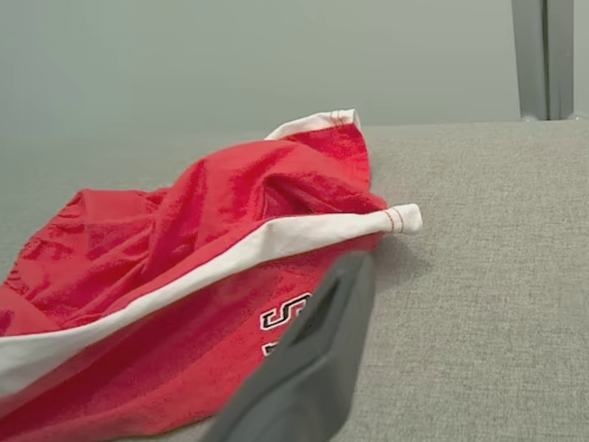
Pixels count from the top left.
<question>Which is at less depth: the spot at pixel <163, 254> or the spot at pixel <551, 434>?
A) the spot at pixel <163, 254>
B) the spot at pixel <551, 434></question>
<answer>B</answer>
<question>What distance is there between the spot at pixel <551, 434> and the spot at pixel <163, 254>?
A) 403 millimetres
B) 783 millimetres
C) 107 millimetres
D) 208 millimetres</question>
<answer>D</answer>
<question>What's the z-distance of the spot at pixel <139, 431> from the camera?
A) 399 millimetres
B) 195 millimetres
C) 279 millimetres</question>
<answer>C</answer>
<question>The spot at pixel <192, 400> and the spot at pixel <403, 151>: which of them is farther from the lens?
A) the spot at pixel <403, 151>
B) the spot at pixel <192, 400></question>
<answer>A</answer>
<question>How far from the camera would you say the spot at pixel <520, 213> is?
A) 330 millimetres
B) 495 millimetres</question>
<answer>A</answer>
